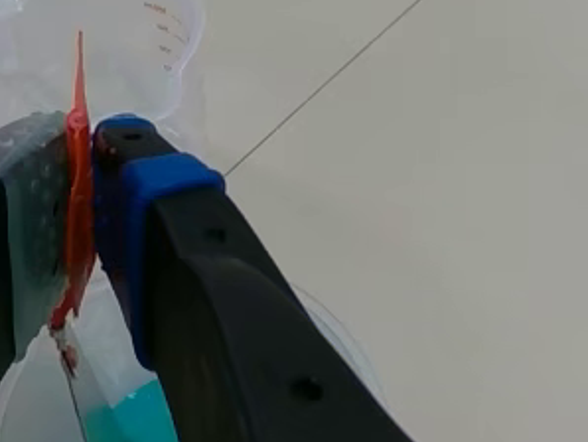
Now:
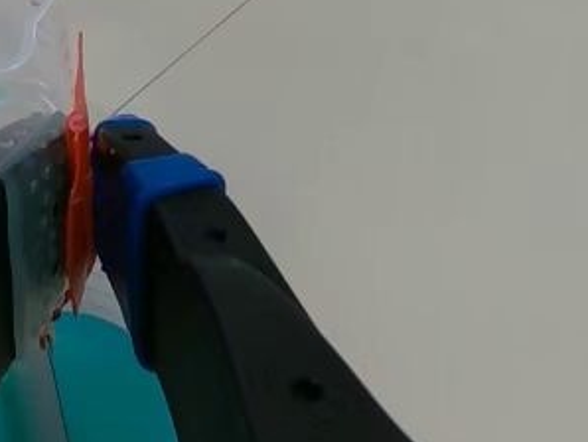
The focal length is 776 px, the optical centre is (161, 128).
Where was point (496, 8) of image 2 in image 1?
out of view
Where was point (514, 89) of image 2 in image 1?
out of view
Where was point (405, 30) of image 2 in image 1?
[547, 68]
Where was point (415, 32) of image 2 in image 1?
[558, 69]
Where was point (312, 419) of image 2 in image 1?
on the gripper
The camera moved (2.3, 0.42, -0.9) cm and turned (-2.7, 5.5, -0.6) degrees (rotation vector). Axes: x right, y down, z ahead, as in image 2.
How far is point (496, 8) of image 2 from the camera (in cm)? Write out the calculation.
Match in image 1: out of view, so can't triangulate
Estimated depth ≈ 36.2 cm
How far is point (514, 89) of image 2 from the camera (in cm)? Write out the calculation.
Match in image 1: out of view, so can't triangulate
Estimated depth ≈ 33.5 cm
